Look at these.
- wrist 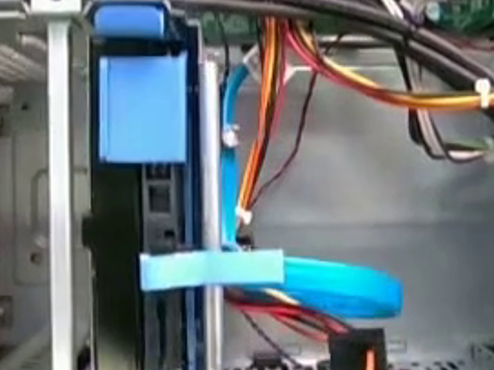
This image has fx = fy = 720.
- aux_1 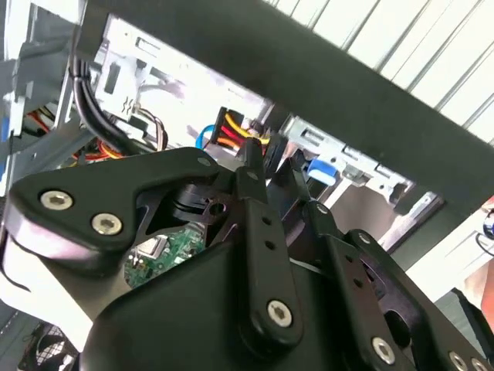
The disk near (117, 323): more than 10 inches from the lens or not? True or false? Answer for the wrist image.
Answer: False.
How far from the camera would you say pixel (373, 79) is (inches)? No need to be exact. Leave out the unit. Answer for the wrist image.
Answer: 13
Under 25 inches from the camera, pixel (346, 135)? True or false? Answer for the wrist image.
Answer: True.
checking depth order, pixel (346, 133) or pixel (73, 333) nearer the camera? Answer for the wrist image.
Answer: pixel (73, 333)
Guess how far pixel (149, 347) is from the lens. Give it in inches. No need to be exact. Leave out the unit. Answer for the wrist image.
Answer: 7
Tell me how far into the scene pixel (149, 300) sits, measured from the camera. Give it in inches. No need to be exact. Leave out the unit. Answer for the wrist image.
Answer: 7
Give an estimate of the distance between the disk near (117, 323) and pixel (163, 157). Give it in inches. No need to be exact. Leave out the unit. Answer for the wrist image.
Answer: 2
